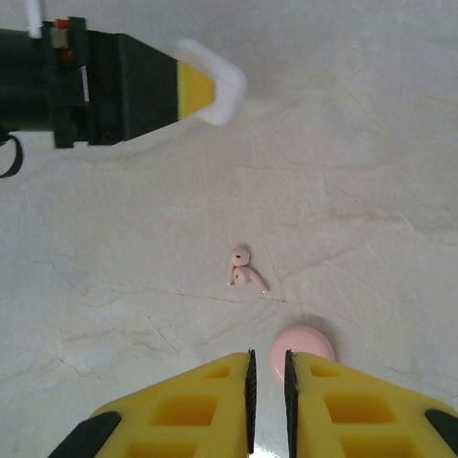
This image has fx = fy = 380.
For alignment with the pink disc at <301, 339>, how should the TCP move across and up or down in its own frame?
Move 1.0 in to the right and 5.0 in down.

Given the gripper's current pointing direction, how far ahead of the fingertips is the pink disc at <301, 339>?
6.0 in or so.

